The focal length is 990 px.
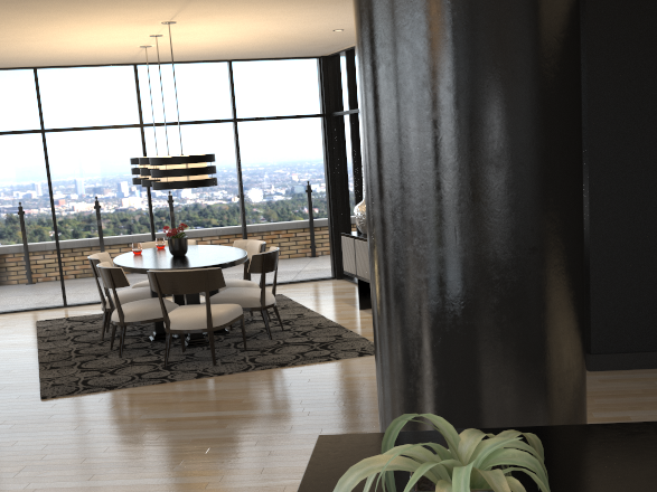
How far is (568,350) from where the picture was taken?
131 inches

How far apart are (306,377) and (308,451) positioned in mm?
1823

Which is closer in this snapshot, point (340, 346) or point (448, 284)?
point (448, 284)

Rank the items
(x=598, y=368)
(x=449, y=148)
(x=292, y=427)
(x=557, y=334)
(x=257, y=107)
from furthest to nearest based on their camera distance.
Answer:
(x=257, y=107), (x=598, y=368), (x=292, y=427), (x=557, y=334), (x=449, y=148)

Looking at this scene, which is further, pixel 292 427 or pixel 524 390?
pixel 292 427

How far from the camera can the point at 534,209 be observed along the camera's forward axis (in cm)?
317

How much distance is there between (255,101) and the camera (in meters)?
12.2

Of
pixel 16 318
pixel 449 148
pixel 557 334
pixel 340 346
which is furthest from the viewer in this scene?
pixel 16 318

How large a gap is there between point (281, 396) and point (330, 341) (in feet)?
5.80

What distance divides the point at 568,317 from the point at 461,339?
45cm

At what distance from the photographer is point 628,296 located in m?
6.85

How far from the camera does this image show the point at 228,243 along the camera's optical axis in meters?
12.2

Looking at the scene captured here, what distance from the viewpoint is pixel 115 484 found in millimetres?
5221

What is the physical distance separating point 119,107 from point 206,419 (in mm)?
6260

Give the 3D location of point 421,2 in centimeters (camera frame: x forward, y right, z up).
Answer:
(301, 28, 71)

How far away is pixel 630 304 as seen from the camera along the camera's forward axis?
22.5ft

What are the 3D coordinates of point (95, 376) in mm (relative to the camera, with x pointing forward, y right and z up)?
(7838, -1838, -1034)

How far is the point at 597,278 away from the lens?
6.86 metres

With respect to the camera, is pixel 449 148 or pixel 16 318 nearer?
pixel 449 148

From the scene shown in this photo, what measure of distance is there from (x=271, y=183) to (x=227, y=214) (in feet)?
2.15

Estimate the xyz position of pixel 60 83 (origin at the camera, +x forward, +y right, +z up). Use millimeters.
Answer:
(11601, -3019, 1820)

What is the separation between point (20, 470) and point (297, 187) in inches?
285

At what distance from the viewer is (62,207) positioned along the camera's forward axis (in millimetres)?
11704
